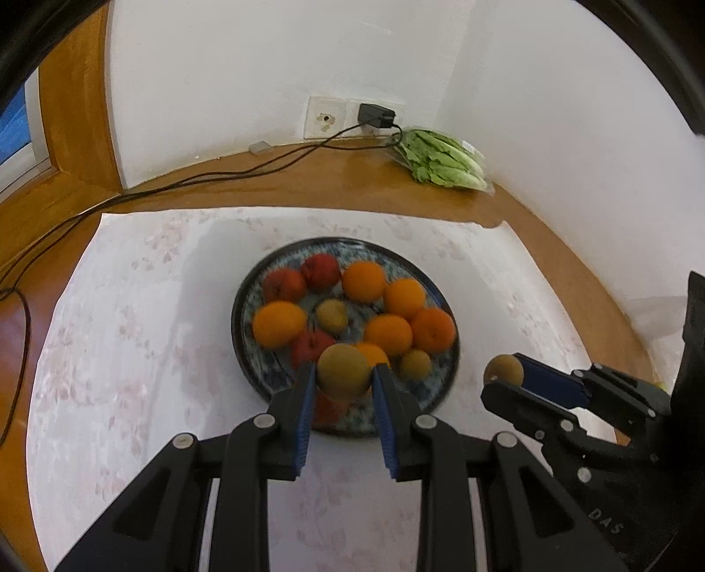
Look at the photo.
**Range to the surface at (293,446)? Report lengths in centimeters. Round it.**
7

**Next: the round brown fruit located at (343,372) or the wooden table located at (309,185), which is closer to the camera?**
round brown fruit

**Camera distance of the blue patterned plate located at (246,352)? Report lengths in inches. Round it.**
7

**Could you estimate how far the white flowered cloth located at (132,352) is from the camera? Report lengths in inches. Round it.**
6

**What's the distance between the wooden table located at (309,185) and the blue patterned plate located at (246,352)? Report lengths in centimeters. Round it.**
27

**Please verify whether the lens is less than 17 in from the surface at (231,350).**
yes

